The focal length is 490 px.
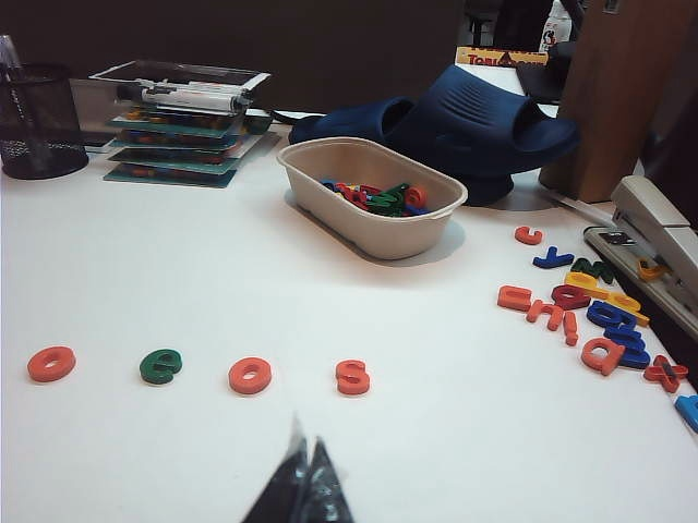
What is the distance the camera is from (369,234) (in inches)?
15.71

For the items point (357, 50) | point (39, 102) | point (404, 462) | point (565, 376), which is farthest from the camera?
point (357, 50)

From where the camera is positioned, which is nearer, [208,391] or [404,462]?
[404,462]

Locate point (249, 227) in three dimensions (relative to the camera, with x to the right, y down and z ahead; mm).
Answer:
(-97, -30, 453)

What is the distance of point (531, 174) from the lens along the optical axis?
59.5 cm

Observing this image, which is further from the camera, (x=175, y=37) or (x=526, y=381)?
(x=175, y=37)

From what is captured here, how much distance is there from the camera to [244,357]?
312mm

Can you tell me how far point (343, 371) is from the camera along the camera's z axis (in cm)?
29.9

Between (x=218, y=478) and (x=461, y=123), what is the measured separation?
1.241 feet

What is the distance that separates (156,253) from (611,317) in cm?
35.7

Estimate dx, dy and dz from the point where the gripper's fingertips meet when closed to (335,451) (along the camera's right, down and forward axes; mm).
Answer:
(-1, 62, 162)

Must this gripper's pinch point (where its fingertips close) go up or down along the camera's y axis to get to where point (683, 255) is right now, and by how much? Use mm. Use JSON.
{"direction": "up", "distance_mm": 40}

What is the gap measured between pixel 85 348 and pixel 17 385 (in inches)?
1.60

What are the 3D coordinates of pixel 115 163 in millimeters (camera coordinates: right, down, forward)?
(-270, -108, 561)

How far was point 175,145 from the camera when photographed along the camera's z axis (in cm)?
54.0

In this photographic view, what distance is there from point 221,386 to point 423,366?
12.3cm

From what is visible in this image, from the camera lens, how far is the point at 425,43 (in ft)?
2.083

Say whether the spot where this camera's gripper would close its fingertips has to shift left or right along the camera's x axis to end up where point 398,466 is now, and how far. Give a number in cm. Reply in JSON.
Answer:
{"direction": "right", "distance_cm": 3.1}

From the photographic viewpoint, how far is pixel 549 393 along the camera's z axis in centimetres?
30.0

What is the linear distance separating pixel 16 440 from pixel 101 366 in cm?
5.8

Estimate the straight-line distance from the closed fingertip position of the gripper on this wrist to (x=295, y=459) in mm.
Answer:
170

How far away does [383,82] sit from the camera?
2.181 feet

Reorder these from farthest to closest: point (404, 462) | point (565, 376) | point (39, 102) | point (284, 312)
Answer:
1. point (39, 102)
2. point (284, 312)
3. point (565, 376)
4. point (404, 462)

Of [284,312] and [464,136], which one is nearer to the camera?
[284,312]

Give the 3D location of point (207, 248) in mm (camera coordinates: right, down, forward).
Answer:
(-124, -9, 419)

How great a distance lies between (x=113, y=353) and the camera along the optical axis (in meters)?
0.310

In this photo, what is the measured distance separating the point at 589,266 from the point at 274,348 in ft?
0.885
